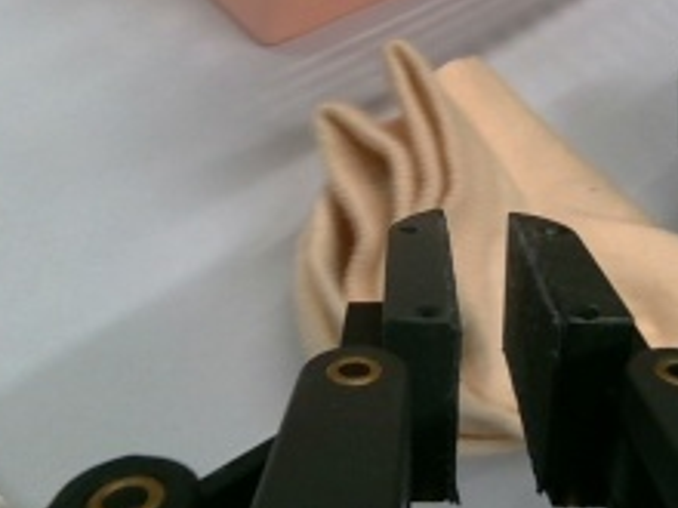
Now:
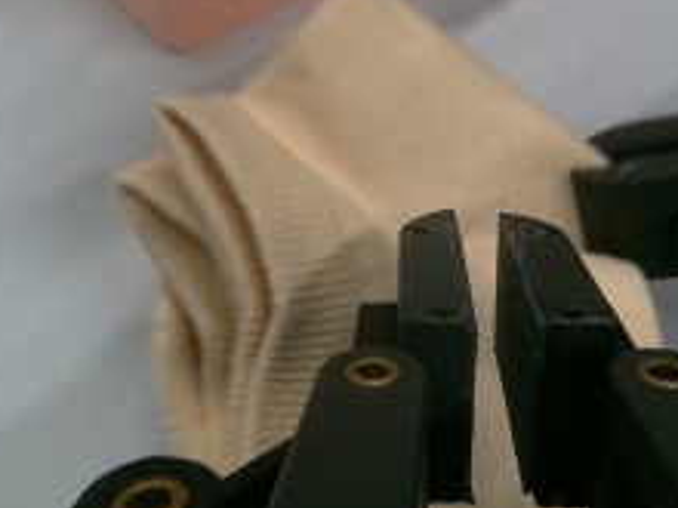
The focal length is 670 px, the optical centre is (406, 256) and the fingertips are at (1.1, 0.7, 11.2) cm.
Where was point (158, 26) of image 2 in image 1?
[256, 21]
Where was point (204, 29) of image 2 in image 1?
[296, 27]
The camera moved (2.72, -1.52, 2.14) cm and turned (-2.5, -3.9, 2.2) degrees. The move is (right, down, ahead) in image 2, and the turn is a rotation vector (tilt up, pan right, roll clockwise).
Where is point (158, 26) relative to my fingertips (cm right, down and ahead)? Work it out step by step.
Match in image 1: (256, 21)
Lens distortion: small
Without the rotation = (256, 21) rotated by (2.5, 3.9, -2.2) degrees = (292, -4)
Parallax in x = 292 - 158 = 134 px
Pixels from centre = 292 - 406 = -114 px
Depth = (focal length * move right - pixels from centre * move ahead) / parallax = (670 * 2.72 - (-114) * 2.14) / 134 = (1822.4 - (-243.96)) / 134 = 2066.36 / 134 = 15.4 cm
Right of the camera = (x - centre x) * depth / focal length = (158 - 406) * 15.4 / 670 = -5.7 cm
Down from the camera = (y - centre y) * depth / focal length = (26 - 256) * 15.4 / 670 = -5.3 cm
Offset = (right, down, depth) - fingertips = (-5.7, -5.3, 15.4) - (1.1, 0.7, 11.2) = (-6.8, -6.0, 4.2) cm
Between the fingers? no
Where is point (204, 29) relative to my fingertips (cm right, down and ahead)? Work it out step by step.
Match in image 1: (296, 27)
Lens distortion: small
Without the rotation = (296, 27) rotated by (2.5, 3.9, -2.2) degrees = (332, 0)
Parallax in x = 332 - 204 = 128 px
Pixels from centre = 332 - 406 = -74 px
Depth = (focal length * move right - pixels from centre * move ahead) / parallax = (670 * 2.72 - (-74) * 2.14) / 128 = (1822.4 - (-158.36)) / 128 = 1980.76 / 128 = 15.5 cm
Right of the camera = (x - centre x) * depth / focal length = (204 - 406) * 15.5 / 670 = -4.7 cm
Down from the camera = (y - centre y) * depth / focal length = (29 - 256) * 15.5 / 670 = -5.3 cm
Offset = (right, down, depth) - fingertips = (-4.7, -5.3, 15.5) - (1.1, 0.7, 11.2) = (-5.8, -6.0, 4.3) cm
Between the fingers? no
